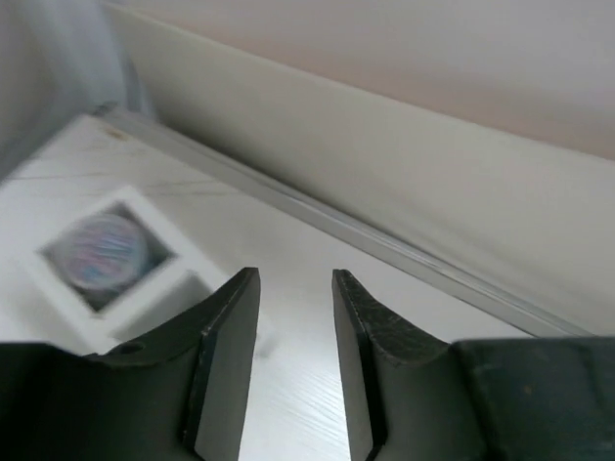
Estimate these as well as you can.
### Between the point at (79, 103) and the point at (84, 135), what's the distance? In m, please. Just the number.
0.168

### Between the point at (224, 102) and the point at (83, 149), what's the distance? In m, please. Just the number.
0.194

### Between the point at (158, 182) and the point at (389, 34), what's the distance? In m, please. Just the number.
0.329

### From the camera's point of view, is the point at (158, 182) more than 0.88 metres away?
no

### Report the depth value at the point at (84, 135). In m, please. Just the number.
0.506

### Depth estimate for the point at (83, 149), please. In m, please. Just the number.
0.496

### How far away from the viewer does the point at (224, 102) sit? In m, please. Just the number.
0.490

